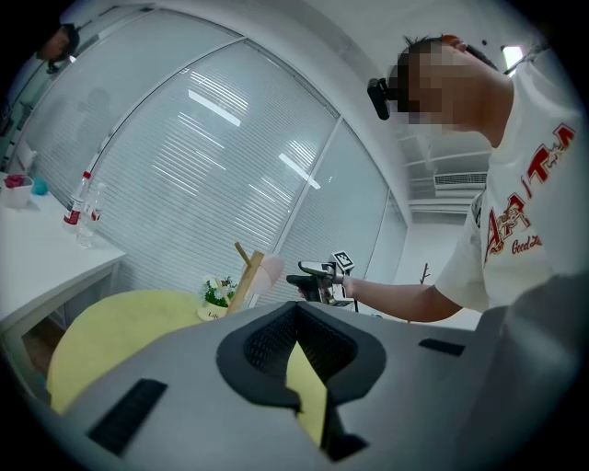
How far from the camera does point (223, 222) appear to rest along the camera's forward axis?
2.152ft

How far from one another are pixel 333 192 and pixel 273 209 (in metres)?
0.515

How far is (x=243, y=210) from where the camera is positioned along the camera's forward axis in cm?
70.7

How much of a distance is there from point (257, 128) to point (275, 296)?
3.408 ft

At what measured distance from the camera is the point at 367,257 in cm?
136.7

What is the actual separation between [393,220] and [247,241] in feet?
6.260

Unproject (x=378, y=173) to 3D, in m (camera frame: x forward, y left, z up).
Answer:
(1.407, -0.981, 0.724)

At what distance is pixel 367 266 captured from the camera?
1386 millimetres

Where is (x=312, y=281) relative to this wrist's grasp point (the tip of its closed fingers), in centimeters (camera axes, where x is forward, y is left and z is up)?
(28.8, -4.4, -8.6)

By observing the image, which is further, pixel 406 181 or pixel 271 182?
pixel 406 181

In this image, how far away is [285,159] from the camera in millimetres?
805

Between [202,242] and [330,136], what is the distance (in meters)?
1.171

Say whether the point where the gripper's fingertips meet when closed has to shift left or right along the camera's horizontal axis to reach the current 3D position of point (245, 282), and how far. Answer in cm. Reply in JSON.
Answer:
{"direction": "left", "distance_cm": 10.2}

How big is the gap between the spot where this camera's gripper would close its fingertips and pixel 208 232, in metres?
0.675

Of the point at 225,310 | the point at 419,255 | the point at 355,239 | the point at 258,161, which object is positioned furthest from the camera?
the point at 419,255

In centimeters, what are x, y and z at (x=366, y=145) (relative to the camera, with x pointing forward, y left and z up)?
(122.1, -75.6, 94.3)

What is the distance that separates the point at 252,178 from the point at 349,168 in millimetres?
865

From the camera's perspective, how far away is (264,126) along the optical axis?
707 millimetres

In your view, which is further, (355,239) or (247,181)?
(355,239)

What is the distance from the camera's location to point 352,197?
1.152 meters

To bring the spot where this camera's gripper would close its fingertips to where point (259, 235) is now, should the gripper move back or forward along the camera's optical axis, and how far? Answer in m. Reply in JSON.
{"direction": "forward", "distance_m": 0.655}

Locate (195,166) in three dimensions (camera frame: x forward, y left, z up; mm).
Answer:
(551, 484, 337)

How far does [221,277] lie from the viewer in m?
0.668

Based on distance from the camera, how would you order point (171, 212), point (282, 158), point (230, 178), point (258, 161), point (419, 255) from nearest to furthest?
1. point (171, 212)
2. point (230, 178)
3. point (258, 161)
4. point (282, 158)
5. point (419, 255)

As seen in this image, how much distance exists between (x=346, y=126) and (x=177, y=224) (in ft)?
5.022

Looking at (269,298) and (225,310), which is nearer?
(225,310)

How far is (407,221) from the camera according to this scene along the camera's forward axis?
2029 millimetres
